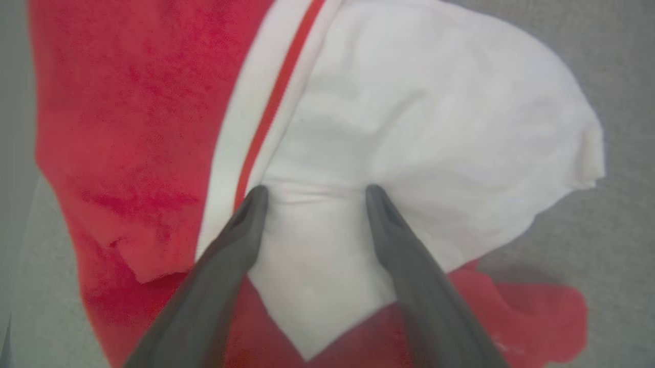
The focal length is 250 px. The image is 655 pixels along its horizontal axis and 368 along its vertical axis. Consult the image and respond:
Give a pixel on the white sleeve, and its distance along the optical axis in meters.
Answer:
(435, 128), 0.098 meters

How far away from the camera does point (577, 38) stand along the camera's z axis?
0.11 meters

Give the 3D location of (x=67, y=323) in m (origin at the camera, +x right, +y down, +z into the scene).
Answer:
(-0.137, 0.079, 0.124)

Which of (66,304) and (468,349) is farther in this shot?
(66,304)

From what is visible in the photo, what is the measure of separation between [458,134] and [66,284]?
204mm

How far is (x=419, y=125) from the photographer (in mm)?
98

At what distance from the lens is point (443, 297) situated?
0.06 meters

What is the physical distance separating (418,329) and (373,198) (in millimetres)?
45

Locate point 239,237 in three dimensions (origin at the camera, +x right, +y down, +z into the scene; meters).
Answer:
(-0.026, 0.019, 0.078)

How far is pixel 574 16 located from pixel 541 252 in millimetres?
110

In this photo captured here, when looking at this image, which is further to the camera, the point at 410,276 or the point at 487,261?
the point at 487,261

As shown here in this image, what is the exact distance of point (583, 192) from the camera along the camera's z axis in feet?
0.34

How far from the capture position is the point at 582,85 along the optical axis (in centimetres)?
10.3

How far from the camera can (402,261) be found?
0.07 m

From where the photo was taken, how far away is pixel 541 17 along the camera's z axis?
10.8 centimetres

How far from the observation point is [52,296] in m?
0.12

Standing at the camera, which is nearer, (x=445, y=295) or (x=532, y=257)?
(x=445, y=295)

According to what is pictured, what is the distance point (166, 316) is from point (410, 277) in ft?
0.20
